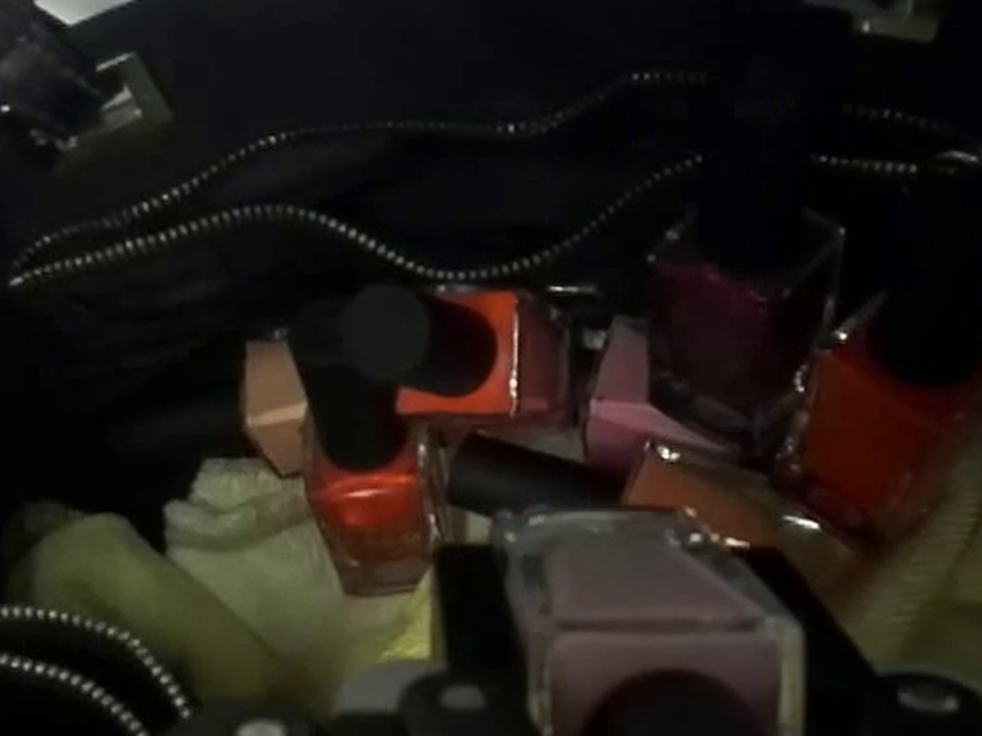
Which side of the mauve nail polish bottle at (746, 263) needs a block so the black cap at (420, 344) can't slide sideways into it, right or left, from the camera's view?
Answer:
left
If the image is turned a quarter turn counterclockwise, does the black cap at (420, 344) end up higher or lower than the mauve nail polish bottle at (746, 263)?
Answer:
lower
